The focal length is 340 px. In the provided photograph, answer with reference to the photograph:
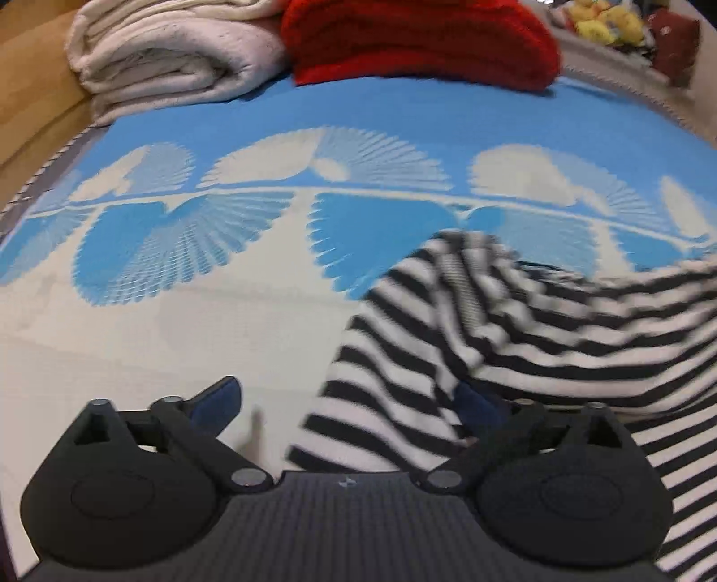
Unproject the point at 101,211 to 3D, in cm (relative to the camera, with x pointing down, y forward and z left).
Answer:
(-11.7, 34.7, 33.4)

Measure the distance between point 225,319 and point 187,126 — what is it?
0.469m

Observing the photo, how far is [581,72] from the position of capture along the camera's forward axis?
0.707m

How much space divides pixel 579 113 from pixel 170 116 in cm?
83.4

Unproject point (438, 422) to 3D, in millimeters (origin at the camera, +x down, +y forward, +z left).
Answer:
(59, 146, -43)

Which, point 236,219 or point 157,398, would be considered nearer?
point 157,398

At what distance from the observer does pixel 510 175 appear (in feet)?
1.069

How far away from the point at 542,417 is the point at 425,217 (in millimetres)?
224

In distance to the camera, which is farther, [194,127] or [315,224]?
[194,127]

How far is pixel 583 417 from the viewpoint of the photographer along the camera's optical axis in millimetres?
77

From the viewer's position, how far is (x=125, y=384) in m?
0.195

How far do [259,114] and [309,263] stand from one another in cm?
38.0

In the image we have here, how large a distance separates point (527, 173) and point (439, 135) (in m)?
0.126

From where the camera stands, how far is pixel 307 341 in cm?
20.9

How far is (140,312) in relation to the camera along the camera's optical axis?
235 millimetres

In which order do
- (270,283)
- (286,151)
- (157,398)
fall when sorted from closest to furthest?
(157,398) < (270,283) < (286,151)

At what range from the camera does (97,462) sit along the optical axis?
2.00 inches

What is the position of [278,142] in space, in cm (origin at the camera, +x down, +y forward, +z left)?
(-20.4, 39.8, 9.2)

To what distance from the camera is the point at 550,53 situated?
0.444 metres

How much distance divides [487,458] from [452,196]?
0.913 feet

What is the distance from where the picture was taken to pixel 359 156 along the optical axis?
13.98 inches

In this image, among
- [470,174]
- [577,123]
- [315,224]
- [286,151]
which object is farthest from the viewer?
[577,123]
